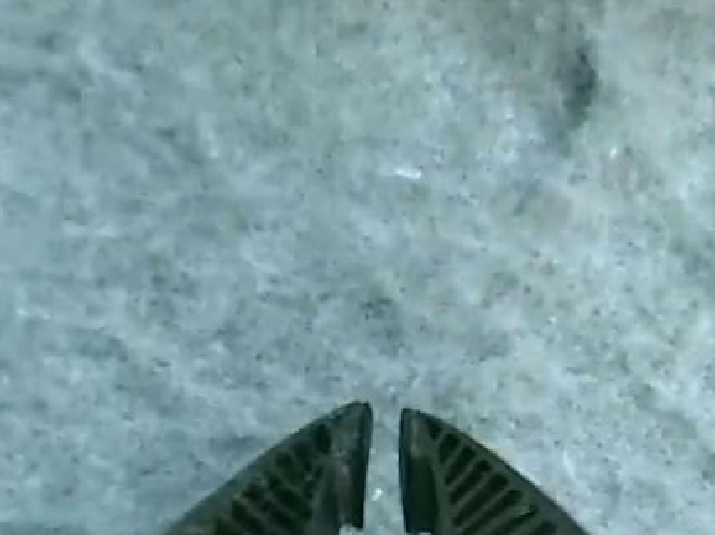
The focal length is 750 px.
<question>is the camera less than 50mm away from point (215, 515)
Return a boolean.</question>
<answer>False</answer>
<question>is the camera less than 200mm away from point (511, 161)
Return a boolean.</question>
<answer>True</answer>
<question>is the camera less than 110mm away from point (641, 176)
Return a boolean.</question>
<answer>False</answer>
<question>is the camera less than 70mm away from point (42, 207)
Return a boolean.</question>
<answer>False</answer>
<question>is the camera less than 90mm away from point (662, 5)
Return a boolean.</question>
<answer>False</answer>
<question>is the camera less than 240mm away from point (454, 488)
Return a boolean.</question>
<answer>True</answer>
